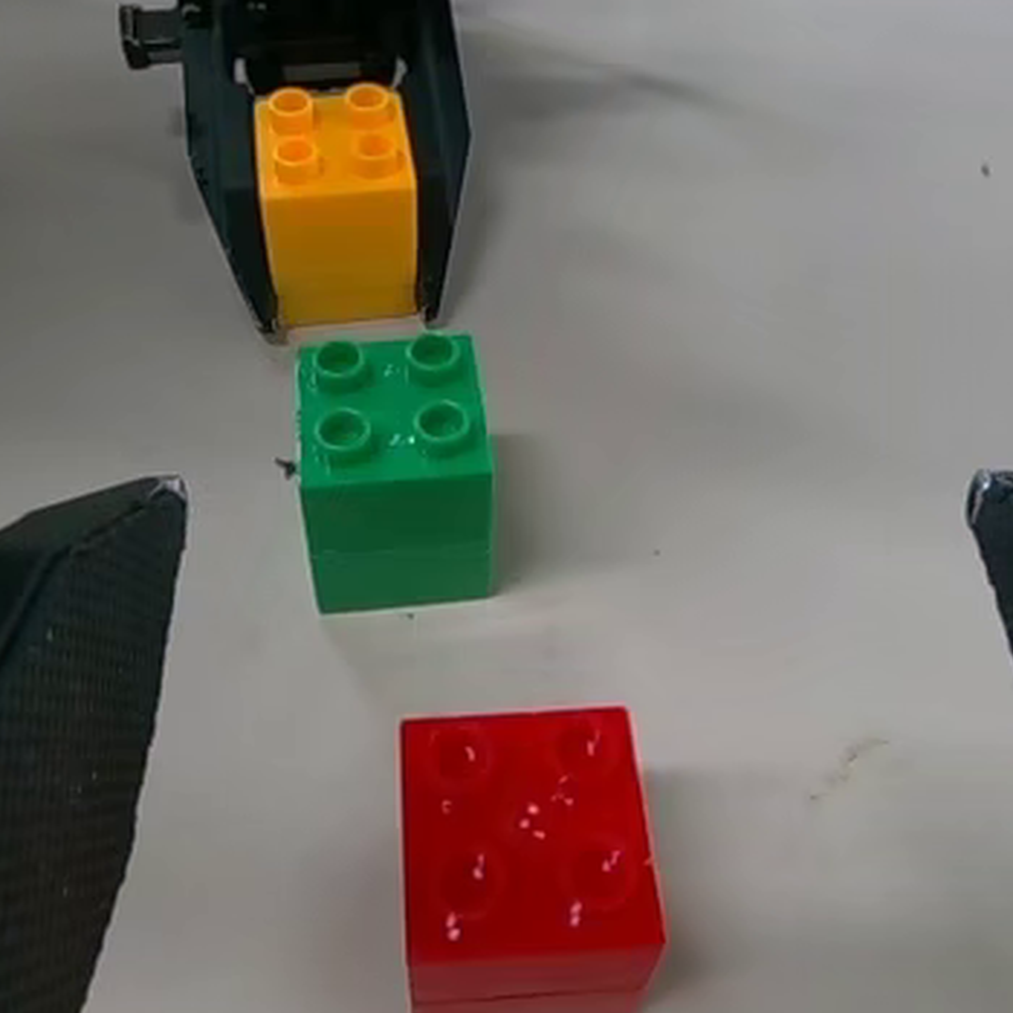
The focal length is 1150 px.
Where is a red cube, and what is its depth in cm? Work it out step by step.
Location: (533, 924)
Endpoints: (408, 878), (653, 864)
Span in pixels = √((653 − 408)² + (878 − 864)²) = 245 px
Real span ≈ 2.9 cm
Distance from the camera = focal length × real span / span in pixels = 1150 × 2.9 / 245 = 13.6 cm
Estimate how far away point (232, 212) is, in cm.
22.9
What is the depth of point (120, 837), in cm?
8.4
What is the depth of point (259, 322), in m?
0.237
